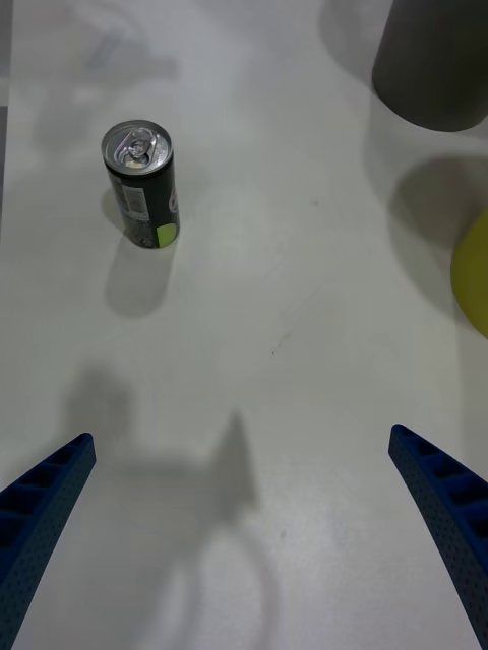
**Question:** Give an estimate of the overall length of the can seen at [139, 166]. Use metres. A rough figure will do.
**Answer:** 0.11

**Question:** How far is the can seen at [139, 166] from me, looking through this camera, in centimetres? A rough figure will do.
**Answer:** 28

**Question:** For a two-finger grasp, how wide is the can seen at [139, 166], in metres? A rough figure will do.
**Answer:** 0.05

